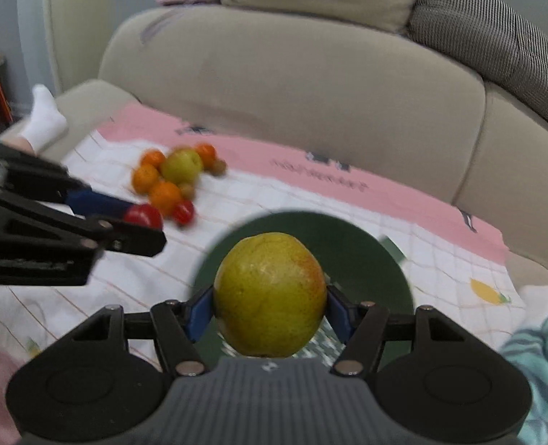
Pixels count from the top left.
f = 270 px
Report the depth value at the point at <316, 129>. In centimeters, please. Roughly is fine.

48 centimeters

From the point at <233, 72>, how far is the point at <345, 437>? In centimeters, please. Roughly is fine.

58 centimeters

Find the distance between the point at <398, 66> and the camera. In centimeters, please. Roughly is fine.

40 centimeters

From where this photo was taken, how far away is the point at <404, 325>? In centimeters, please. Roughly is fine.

8 centimeters

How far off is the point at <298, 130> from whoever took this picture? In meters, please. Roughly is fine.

0.50 meters

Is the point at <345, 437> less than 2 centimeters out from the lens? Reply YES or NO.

NO

